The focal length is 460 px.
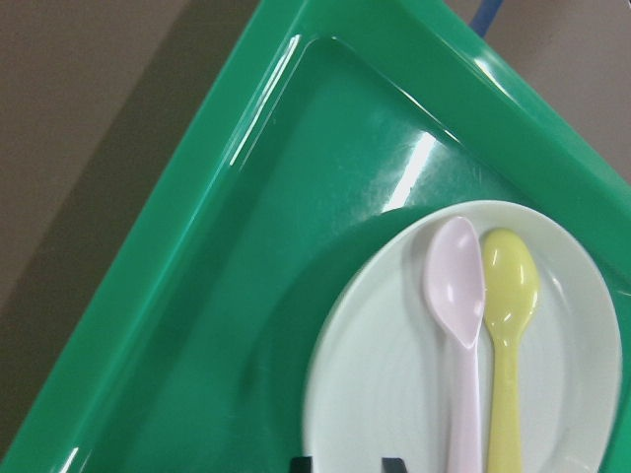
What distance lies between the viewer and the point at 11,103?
0.144 metres

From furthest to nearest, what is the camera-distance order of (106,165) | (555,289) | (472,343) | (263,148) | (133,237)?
(555,289)
(472,343)
(263,148)
(106,165)
(133,237)

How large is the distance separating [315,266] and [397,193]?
2.01 inches

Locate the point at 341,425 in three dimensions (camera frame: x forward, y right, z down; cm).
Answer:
(18.8, 1.1, 7.7)

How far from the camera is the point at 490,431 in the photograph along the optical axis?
21.5 centimetres

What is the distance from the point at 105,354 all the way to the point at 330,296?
0.299ft

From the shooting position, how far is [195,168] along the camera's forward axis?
5.45 inches

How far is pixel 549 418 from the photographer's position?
23.8 cm

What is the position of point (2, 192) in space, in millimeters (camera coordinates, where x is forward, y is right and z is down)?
(143, -98, -14)

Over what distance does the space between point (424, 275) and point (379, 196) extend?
4.0 centimetres

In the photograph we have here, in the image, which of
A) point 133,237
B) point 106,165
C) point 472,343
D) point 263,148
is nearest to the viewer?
point 133,237

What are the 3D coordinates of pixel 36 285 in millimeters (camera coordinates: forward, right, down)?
(147, -90, 15)

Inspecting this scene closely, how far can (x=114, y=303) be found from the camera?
5.08 inches

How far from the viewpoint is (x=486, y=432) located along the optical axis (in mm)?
215

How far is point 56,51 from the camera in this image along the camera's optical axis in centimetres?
14.9

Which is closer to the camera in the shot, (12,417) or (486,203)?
(12,417)

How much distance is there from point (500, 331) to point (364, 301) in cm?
7.2

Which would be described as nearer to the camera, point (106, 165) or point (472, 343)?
point (106, 165)

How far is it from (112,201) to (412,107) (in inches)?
5.19

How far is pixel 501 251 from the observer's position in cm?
21.2

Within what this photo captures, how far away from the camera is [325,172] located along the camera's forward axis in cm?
18.9

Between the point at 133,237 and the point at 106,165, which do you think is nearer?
the point at 133,237

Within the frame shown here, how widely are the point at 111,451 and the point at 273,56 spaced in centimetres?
14.3
